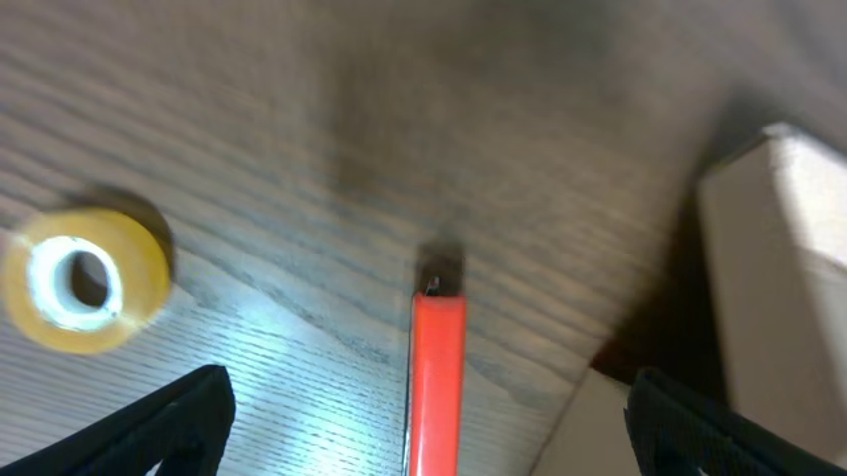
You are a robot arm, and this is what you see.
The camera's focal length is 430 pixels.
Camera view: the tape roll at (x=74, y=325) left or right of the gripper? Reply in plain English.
Horizontally, the tape roll at (x=74, y=325) is offset from the gripper to the left.
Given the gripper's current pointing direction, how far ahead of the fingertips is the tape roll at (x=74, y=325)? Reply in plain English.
To be level with the tape roll at (x=74, y=325), the gripper must still advance 2.6 in.
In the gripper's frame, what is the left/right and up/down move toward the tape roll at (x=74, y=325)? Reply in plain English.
The alignment correction needed for the tape roll at (x=74, y=325) in the gripper's own frame is 5.5 in left and 1.3 in down.
